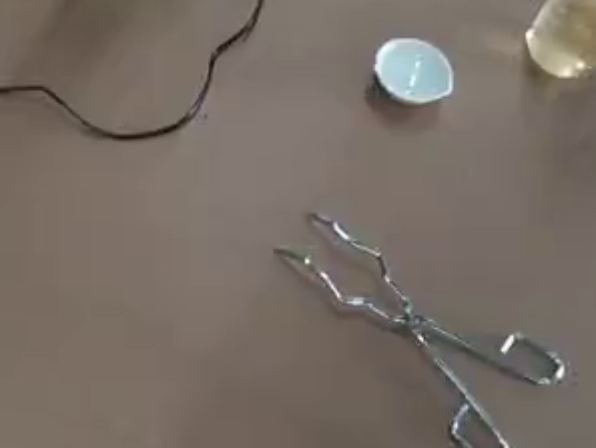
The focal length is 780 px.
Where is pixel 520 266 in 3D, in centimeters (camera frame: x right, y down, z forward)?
(17.6, 3.5, 64.5)

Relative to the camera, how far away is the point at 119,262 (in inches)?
22.62

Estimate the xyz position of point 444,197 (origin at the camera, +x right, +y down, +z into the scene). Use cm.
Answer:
(11.8, -2.1, 65.8)

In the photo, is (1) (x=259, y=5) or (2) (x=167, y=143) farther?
(1) (x=259, y=5)

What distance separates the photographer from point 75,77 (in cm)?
63.5

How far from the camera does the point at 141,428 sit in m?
0.525

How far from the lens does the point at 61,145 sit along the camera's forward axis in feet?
1.987

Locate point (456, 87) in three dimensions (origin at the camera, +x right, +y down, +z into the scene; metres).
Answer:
(0.137, -0.119, 0.709)

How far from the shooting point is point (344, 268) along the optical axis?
2.004 feet

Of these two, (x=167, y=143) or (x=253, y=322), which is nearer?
(x=253, y=322)

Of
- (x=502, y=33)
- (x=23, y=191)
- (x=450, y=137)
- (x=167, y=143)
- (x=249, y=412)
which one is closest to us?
(x=249, y=412)

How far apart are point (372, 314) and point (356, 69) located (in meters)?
0.225

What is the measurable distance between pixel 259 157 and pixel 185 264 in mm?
113

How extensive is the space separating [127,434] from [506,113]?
16.75 inches

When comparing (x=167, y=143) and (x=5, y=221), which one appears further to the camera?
(x=167, y=143)

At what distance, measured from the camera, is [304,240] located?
2.017 ft

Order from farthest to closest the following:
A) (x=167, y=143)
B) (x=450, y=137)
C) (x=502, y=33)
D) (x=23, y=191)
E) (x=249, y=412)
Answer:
(x=502, y=33), (x=450, y=137), (x=167, y=143), (x=23, y=191), (x=249, y=412)

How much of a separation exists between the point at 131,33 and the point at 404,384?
36.8cm

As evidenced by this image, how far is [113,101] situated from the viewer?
0.632 meters

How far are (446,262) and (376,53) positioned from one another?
20.2 centimetres

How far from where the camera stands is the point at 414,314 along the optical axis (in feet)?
1.983

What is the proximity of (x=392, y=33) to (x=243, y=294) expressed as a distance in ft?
0.951

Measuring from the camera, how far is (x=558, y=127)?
713mm
